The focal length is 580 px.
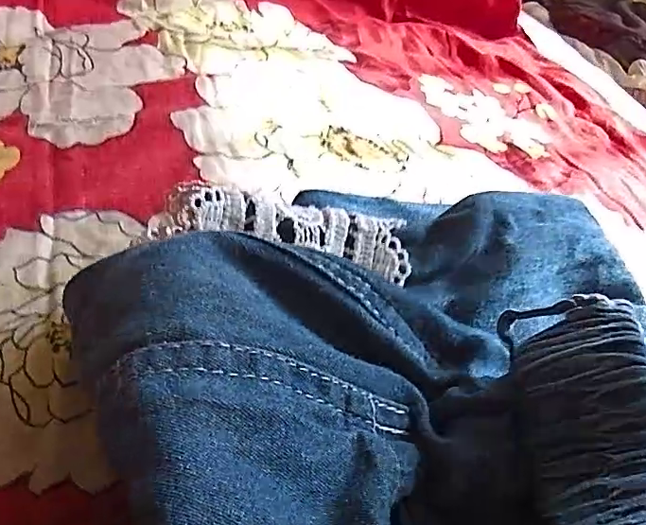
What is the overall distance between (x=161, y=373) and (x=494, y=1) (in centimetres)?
55.2

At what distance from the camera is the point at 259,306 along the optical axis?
11.8cm

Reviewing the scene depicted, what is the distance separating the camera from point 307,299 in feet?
0.416

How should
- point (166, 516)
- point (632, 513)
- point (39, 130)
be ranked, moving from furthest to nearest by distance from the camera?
point (39, 130) → point (632, 513) → point (166, 516)

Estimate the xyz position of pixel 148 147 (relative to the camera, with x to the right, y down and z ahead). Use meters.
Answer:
(-0.073, -0.051, 0.236)

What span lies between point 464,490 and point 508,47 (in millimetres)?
475

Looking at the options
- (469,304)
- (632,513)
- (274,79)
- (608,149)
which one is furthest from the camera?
(608,149)

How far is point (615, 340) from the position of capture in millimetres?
119

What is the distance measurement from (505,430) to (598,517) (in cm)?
2.8

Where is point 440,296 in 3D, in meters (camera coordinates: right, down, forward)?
(0.033, 0.009, 0.161)

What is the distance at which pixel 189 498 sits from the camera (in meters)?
0.083

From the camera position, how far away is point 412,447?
0.371 ft

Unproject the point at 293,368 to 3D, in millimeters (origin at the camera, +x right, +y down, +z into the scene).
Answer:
(-6, 20, 109)

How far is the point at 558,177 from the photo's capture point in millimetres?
327

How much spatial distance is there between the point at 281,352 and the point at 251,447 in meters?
0.022

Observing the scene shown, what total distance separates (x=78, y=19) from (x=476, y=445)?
1.103 ft

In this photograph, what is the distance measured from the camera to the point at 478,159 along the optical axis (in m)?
0.314

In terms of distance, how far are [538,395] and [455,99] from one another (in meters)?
0.299

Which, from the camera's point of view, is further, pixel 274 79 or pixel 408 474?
pixel 274 79

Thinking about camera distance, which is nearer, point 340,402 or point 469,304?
point 340,402

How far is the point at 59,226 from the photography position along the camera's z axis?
7.60 inches

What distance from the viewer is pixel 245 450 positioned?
0.094 m

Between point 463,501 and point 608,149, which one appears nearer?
point 463,501
